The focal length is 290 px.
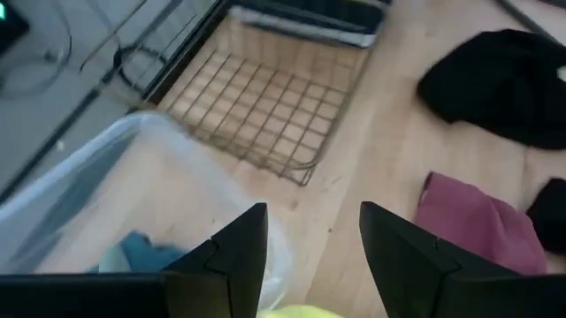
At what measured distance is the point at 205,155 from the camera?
1.263ft

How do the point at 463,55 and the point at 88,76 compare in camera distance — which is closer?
the point at 463,55

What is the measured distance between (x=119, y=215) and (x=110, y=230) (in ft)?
0.065

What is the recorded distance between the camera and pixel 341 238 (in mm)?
324

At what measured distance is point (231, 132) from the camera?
1.305ft

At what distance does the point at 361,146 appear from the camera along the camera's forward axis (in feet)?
1.227

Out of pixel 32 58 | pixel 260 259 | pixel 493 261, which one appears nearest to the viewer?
pixel 260 259

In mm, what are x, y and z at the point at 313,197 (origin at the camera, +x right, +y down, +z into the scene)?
(34, 43, 349)

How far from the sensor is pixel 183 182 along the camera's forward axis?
14.57 inches

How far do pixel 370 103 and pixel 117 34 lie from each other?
6.394ft

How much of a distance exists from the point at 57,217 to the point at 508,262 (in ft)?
1.677

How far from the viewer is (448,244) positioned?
7.1 cm

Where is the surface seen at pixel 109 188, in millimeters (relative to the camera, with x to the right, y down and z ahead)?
(-232, 35, 375)

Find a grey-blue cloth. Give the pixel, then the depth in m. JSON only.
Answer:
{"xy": [133, 253], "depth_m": 0.286}

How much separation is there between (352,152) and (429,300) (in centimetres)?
31.6

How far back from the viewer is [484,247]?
286mm

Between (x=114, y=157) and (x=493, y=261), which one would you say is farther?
(x=114, y=157)

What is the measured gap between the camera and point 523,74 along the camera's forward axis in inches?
12.96
